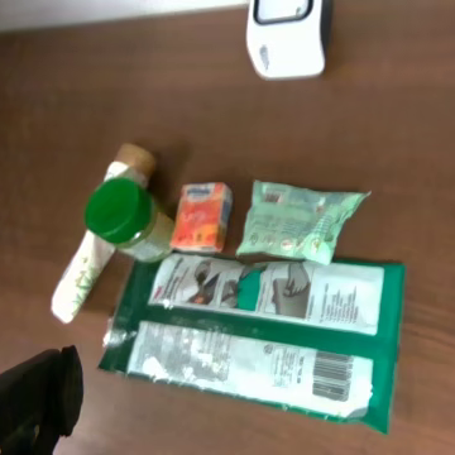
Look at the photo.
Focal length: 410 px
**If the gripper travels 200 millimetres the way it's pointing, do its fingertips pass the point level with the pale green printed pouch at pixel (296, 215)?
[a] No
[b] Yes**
a

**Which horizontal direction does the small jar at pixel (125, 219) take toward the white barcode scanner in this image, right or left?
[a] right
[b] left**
a

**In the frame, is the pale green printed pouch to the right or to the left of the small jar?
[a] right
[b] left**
a

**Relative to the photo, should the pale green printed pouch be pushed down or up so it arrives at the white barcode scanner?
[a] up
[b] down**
a

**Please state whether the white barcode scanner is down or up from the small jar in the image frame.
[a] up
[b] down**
a

